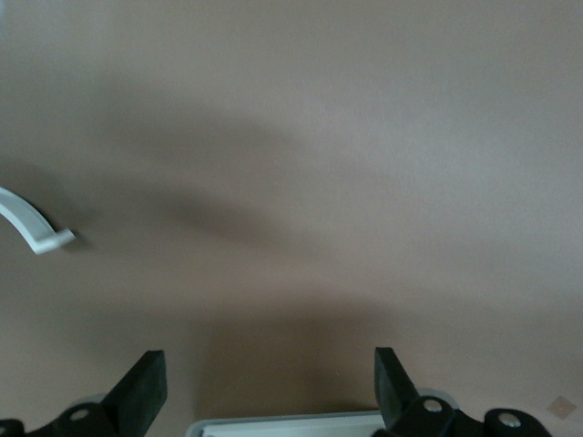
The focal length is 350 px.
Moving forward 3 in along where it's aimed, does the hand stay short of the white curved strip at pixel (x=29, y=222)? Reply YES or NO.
YES
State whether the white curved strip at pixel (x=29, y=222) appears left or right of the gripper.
left
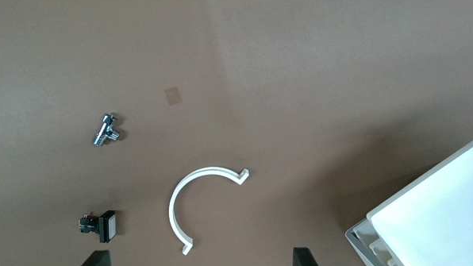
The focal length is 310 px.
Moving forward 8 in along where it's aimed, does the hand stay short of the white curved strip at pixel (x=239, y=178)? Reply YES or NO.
YES
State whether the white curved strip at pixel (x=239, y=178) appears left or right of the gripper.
right
